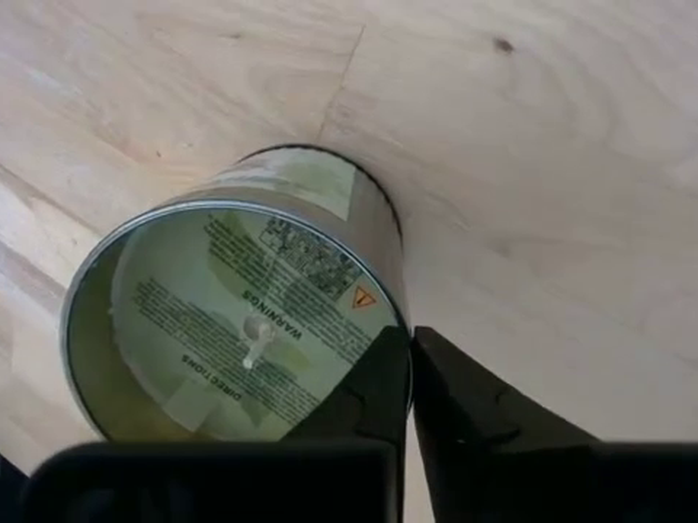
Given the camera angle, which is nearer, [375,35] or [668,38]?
[668,38]

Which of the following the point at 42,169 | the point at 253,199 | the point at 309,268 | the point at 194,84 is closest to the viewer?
the point at 253,199

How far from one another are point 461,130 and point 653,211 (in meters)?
0.065

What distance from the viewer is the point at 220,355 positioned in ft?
0.408

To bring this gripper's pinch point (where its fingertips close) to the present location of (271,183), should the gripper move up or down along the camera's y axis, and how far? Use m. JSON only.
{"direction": "up", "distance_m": 0.038}

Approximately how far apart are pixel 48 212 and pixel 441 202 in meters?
0.211

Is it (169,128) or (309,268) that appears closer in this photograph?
(309,268)

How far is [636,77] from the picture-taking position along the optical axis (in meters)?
0.135

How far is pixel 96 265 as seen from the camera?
0.100 metres

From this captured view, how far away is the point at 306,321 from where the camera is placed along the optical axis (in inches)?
4.84

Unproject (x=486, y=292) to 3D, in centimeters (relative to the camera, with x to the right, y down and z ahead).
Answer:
(5.1, 1.2, 17.2)

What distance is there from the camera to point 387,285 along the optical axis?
97mm

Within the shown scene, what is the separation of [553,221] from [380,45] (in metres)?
0.084

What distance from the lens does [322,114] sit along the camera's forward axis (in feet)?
0.580

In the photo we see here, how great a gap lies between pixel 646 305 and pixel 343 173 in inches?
4.28

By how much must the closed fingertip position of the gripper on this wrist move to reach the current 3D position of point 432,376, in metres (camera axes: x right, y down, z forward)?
(0.002, 0.000, -0.029)

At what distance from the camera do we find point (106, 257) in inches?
4.02

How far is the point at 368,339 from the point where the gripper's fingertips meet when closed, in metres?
0.013

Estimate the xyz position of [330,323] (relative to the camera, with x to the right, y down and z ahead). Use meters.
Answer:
(-0.005, 0.016, 0.122)

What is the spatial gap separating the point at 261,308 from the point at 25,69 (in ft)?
0.656

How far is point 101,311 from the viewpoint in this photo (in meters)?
0.109

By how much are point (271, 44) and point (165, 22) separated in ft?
0.165

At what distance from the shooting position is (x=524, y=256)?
163mm

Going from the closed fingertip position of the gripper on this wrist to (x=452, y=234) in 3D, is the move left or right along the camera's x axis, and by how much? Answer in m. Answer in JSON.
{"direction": "right", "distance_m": 0.025}

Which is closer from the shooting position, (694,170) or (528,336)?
(694,170)

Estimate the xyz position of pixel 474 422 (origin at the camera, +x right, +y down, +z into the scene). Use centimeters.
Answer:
(1.7, 2.1, 6.2)

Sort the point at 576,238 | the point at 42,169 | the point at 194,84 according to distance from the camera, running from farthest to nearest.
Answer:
the point at 42,169, the point at 194,84, the point at 576,238
